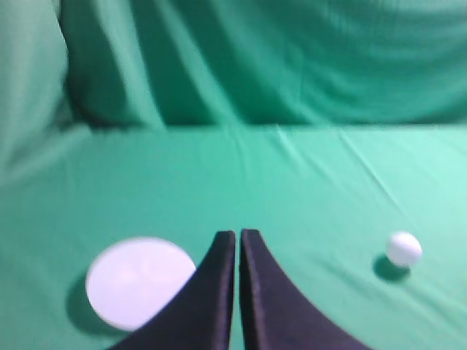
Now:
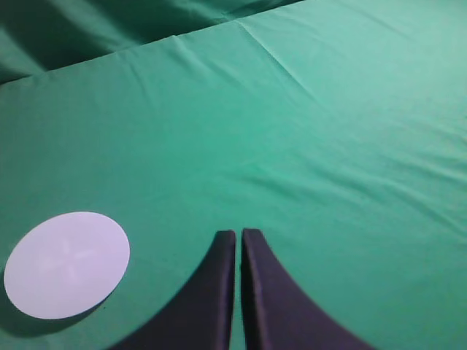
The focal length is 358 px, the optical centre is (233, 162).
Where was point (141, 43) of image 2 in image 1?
[248, 125]
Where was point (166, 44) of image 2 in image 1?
[269, 132]
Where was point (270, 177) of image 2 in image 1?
[343, 268]
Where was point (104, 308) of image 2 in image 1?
hidden
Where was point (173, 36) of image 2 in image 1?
[277, 127]
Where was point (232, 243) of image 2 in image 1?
on the gripper
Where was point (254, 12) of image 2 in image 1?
[354, 126]
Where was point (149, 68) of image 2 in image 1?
[251, 145]
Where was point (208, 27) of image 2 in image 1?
[309, 127]
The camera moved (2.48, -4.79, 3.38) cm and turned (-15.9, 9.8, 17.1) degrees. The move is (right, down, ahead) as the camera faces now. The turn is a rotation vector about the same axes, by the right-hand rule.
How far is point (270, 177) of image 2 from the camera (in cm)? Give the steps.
Match in image 1: (343, 268)
Lens distortion: small
With the camera's turn undone = (343, 268) rotated by (15.9, -9.8, -17.1) degrees = (287, 139)
Parallax in y = 139 - 177 = -38 px
Pixels from centre = 139 - 162 = -23 px
Depth = (focal length × move down - pixels from centre × move ahead) / parallax = (358 × (-4.79) - (-23) × 3.38) / (-38) = (-1714.82 - (-77.74)) / (-38) = -1637.08 / (-38) = 43.1 cm
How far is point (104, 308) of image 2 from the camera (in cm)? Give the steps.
Match in image 1: hidden, so can't triangulate
Depth ≈ 34.0 cm
